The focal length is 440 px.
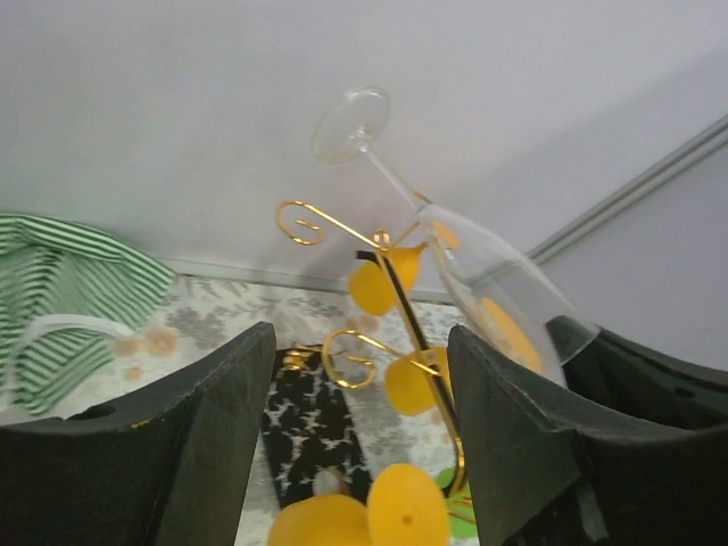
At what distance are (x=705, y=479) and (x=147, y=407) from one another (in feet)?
0.26

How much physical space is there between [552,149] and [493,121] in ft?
0.44

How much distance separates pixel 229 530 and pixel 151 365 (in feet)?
1.72

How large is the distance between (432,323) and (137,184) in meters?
0.59

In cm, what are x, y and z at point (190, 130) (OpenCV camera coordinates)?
(-19.0, -16.1, 47.5)

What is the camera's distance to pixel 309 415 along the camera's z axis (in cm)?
63.1

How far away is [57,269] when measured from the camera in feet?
1.78

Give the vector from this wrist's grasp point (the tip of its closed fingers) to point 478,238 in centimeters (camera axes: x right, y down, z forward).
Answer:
(7.3, -4.4, 12.4)

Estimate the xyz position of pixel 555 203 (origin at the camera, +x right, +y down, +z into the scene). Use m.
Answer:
(0.328, -0.132, 0.765)

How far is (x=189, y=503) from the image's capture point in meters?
0.08

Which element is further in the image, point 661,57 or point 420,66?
point 661,57

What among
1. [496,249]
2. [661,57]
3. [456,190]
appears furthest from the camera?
[456,190]

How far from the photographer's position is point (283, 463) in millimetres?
577

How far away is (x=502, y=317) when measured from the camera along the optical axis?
26.4 cm

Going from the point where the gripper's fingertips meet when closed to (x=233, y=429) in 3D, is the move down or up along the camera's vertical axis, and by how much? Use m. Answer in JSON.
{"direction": "down", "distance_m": 0.018}

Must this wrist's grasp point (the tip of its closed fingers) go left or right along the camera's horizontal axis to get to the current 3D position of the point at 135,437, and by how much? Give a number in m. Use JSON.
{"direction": "left", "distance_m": 0.029}

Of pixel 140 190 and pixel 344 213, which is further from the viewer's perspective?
pixel 344 213

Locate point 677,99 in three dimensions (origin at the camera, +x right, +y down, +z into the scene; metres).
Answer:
(0.428, -0.248, 0.602)

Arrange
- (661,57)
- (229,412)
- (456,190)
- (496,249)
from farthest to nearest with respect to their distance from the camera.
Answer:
1. (456,190)
2. (661,57)
3. (496,249)
4. (229,412)

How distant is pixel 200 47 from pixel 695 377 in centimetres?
44.8

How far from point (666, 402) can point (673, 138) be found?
62.3 cm

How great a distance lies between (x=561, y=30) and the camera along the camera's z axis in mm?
466

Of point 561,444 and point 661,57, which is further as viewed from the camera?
point 661,57

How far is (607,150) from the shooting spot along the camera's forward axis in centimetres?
66.6

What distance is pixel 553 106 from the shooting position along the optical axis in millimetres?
561

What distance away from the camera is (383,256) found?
0.49 meters

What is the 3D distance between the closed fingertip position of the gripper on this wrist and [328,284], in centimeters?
66.0
